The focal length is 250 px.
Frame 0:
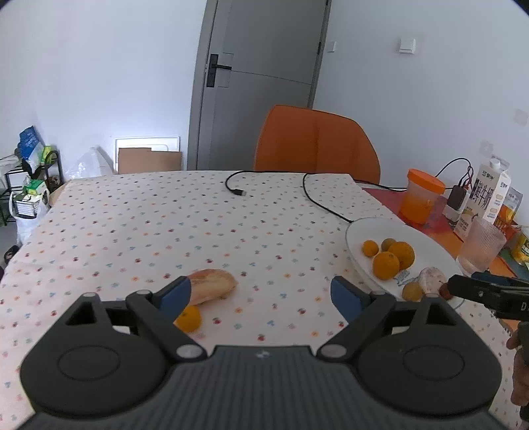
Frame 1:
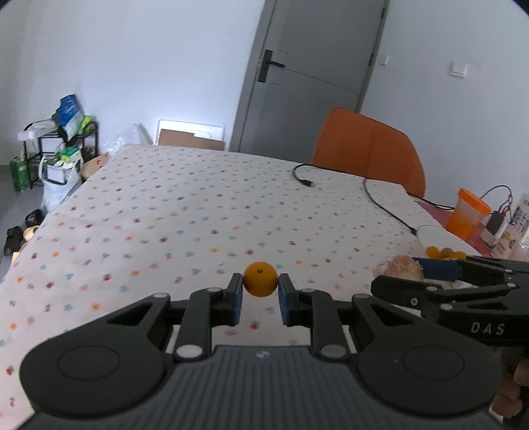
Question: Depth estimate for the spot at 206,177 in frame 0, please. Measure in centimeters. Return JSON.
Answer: {"result_cm": 50.5}

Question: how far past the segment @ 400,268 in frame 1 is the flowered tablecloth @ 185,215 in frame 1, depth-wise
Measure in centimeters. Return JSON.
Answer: {"result_cm": 11.1}

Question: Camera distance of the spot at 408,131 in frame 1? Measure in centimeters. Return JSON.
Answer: {"result_cm": 115.8}

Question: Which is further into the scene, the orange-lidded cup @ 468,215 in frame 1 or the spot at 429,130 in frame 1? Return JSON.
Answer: {"result": "spot at 429,130 in frame 1"}

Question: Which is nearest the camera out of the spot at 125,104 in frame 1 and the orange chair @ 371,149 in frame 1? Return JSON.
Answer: {"result": "orange chair @ 371,149 in frame 1"}

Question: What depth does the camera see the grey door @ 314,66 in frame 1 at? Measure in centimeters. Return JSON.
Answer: {"result_cm": 141.3}

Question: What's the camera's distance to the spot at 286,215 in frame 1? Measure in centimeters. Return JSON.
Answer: {"result_cm": 32.9}

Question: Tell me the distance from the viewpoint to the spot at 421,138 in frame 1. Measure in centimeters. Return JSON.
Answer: {"result_cm": 106.1}

